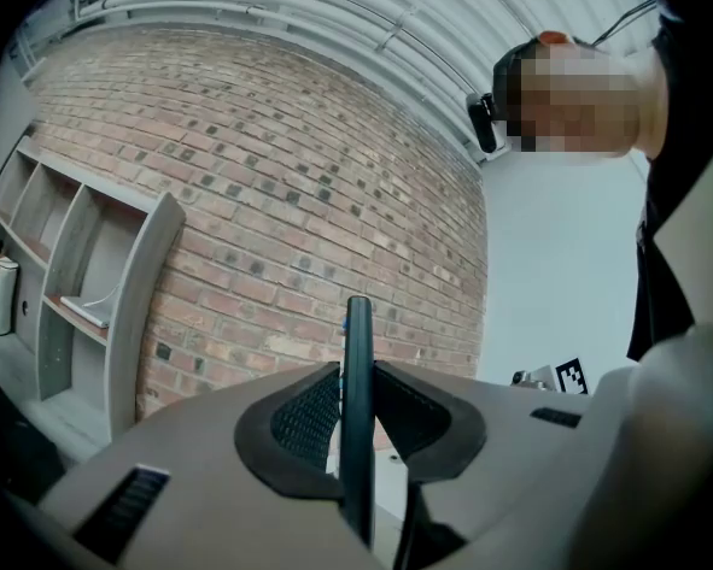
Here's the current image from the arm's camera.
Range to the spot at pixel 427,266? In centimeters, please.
About 73.6 centimeters
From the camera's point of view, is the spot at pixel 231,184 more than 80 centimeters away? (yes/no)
No
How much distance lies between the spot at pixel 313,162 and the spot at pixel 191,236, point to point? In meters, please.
About 0.439 meters
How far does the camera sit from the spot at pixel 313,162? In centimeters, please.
About 53.0 centimeters
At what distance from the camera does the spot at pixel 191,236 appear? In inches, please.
About 14.2 inches
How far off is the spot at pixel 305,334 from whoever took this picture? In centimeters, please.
About 48.8 centimeters
